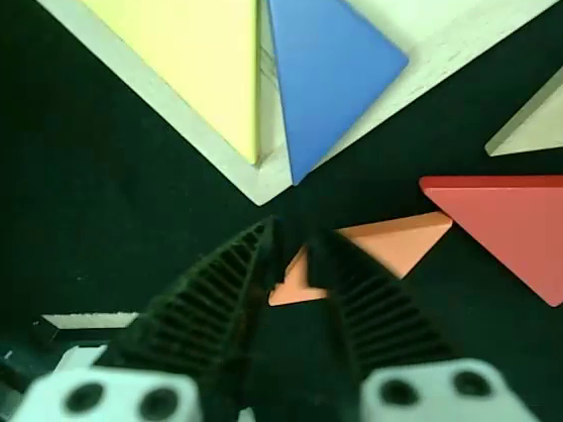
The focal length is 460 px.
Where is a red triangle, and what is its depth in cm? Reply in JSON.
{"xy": [547, 225], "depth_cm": 14.7}
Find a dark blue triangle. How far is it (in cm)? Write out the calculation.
Location: (319, 59)
Opposite edges: (275, 60), (392, 45)
Size in pixels = sqrt((392 - 275)^2 + (60 - 45)^2) = 118 px
Physical size ≈ 3.2 cm
Distance from the camera = focal length * physical size / size in pixels = 460 * 3.2 / 118 = 12.5 cm
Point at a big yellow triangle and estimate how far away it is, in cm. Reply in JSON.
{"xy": [178, 17], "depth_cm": 12.3}
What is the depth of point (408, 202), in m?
0.154
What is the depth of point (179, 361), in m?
0.083
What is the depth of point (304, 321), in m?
0.184
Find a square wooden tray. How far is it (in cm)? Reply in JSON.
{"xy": [479, 23], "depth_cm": 12.3}
